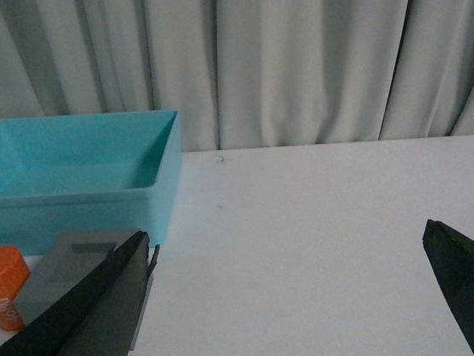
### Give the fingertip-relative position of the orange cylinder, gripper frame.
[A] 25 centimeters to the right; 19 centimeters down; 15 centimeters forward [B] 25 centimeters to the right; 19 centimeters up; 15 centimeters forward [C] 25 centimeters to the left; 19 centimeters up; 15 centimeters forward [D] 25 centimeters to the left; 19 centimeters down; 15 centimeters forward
[D]

